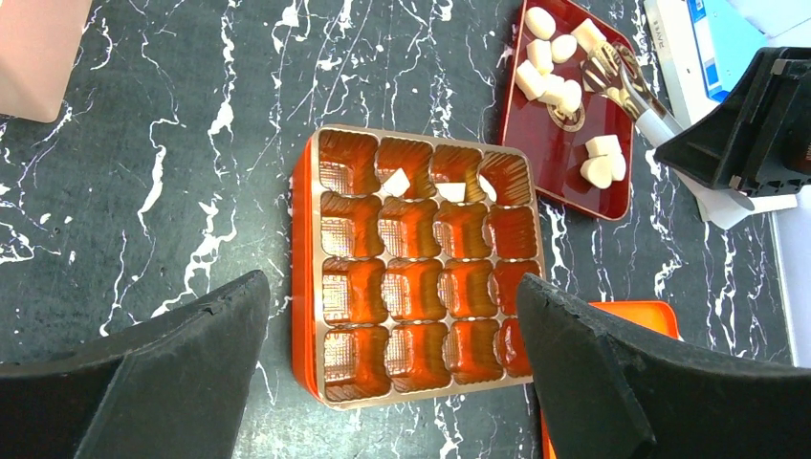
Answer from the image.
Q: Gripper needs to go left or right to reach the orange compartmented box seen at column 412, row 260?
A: Right
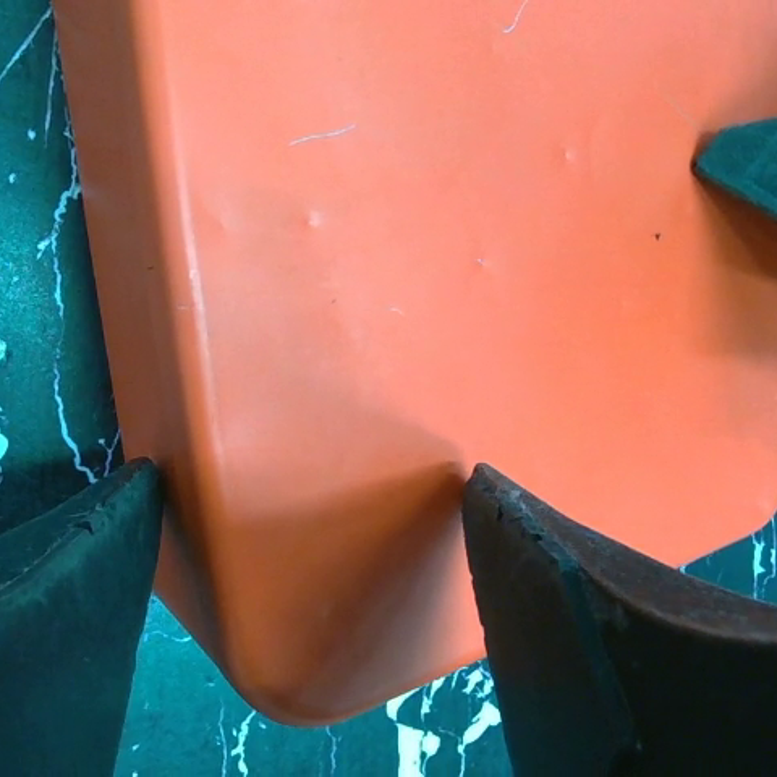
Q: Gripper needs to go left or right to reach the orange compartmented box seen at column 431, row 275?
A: Right
